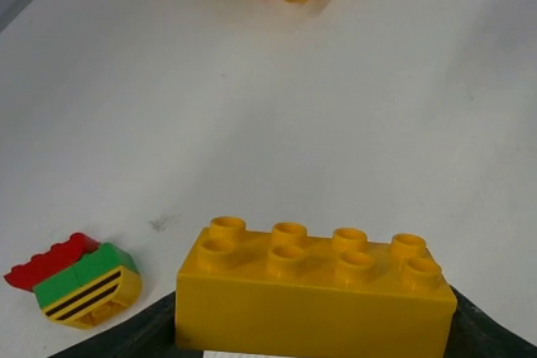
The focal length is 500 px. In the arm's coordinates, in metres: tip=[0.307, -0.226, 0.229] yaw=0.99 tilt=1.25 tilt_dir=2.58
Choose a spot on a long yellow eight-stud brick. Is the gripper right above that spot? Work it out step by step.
Long yellow eight-stud brick: at (316, 296)
Going straight down, the gripper lands at: (311, 296)
Error right in the picture: about 0.004 m
Error up in the picture: about -0.010 m
Picture right, in the arm's axes = (cos(yaw), sin(yaw)) = (cos(0.99), sin(0.99)) = (0.549, 0.836)
Picture up, in the arm's axes = (-sin(yaw), cos(yaw)) = (-0.836, 0.549)
Move = error right * picture right + error up * picture up = 0.004 * (0.549, 0.836) + (-0.010) * (-0.836, 0.549) = (0.011, -0.002) m
Goal = tip + move = (0.307, -0.226) + (0.011, -0.002) = (0.318, -0.228) m
Distance to move = sqrt(0.011^2 + (-0.002)^2) = 0.011 m
Lined up (within 0.02 m)? 0.011 < 0.02, so yes
